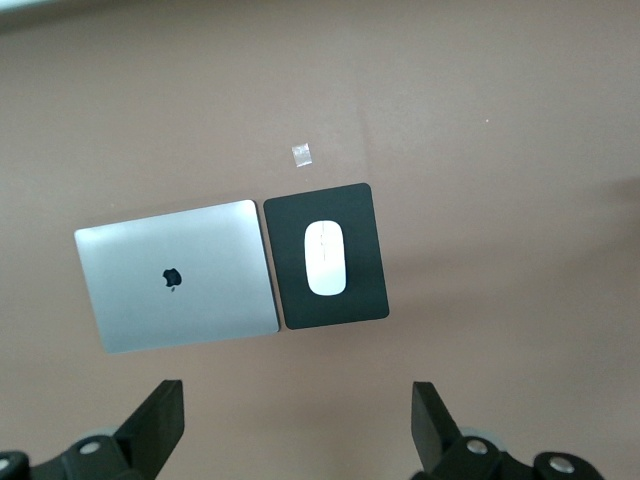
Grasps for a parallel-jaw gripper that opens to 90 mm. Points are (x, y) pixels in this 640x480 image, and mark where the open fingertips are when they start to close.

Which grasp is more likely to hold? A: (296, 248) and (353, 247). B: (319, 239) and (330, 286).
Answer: A

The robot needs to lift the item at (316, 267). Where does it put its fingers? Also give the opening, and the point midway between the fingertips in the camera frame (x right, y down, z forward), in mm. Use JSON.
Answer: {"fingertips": [[298, 260], [351, 260]], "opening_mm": 80, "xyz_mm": [3, 25, 586]}

